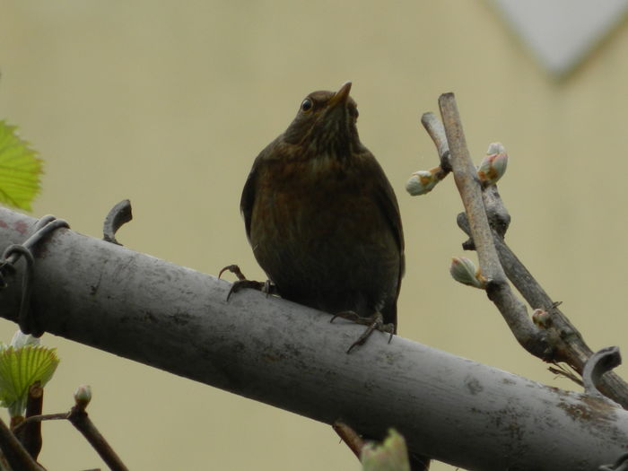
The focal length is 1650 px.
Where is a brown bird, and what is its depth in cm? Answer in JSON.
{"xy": [327, 216], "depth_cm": 111.7}
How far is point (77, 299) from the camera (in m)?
0.778
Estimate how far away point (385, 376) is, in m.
0.777
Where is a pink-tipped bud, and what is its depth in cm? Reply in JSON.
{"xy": [492, 164], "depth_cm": 93.6}
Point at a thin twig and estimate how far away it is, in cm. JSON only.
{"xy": [485, 235], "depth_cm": 87.6}
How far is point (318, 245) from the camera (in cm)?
111.5
